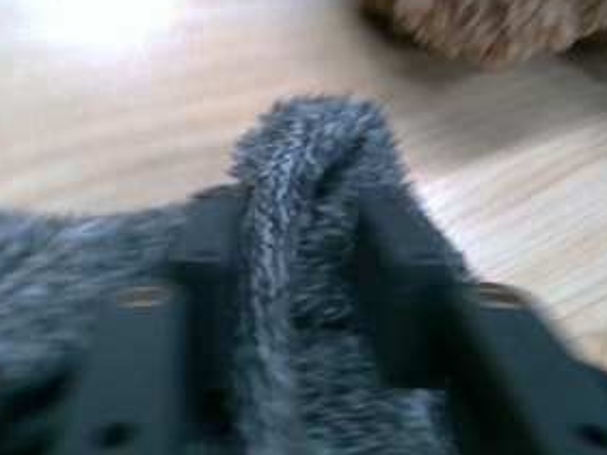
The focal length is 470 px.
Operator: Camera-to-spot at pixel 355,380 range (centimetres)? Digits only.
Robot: 11.6
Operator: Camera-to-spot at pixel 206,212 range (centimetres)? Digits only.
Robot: 9.6
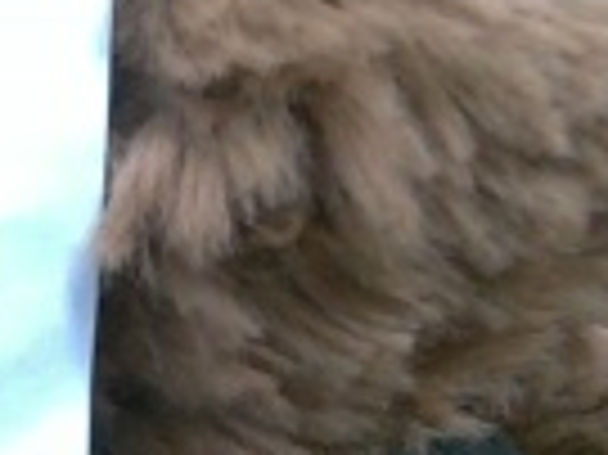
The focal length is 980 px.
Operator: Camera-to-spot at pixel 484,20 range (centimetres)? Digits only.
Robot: 8.1
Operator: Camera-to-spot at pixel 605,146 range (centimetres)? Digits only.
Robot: 8.3
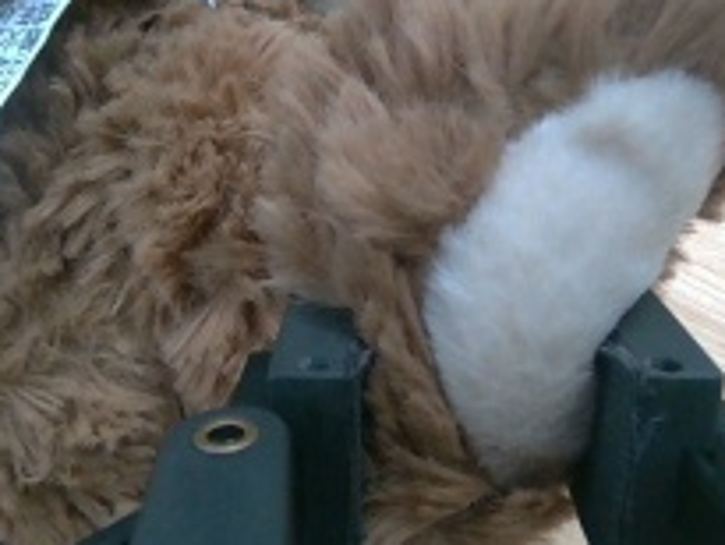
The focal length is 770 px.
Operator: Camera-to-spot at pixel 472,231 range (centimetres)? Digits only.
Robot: 8.4
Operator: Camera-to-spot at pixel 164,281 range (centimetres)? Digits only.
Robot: 11.2
